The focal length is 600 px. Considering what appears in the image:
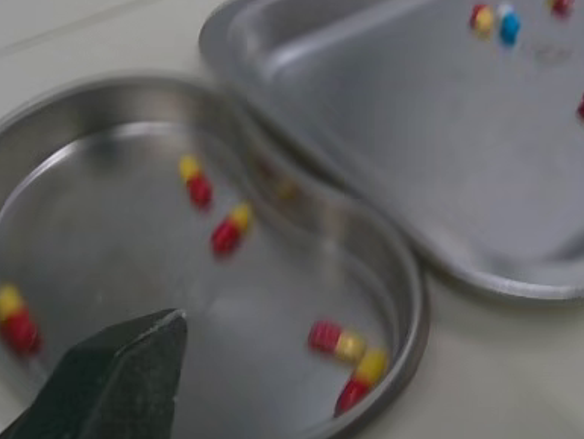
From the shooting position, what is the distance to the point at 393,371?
0.517ft

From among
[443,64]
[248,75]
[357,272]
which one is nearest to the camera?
[357,272]

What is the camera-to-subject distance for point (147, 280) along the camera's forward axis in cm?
20.7

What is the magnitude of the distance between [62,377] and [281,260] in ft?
0.457

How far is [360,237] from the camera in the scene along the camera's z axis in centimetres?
19.5

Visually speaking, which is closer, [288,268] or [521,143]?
[288,268]

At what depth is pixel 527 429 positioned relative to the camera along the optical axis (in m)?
0.165

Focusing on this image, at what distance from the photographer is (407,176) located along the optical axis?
9.32 inches

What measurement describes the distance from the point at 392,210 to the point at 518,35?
0.547ft

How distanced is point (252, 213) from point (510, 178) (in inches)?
4.07

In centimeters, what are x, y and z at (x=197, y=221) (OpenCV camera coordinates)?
(-3.4, 0.1, 22.3)

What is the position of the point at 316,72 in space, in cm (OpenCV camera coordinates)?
(1.2, -6.8, 28.5)

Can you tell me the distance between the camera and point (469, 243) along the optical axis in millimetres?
182

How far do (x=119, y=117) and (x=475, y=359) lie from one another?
0.548 ft

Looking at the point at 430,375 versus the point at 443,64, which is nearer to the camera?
the point at 430,375

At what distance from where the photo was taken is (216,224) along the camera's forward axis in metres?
0.222

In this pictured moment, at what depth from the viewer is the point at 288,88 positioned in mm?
277

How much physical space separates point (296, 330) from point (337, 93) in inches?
4.98

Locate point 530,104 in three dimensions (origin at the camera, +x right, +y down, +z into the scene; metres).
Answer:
(0.108, -0.052, 0.266)

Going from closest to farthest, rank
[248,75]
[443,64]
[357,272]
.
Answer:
[357,272], [248,75], [443,64]

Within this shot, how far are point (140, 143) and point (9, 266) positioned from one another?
0.229ft

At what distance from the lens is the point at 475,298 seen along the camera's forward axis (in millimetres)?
197

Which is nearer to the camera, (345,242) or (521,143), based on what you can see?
(345,242)
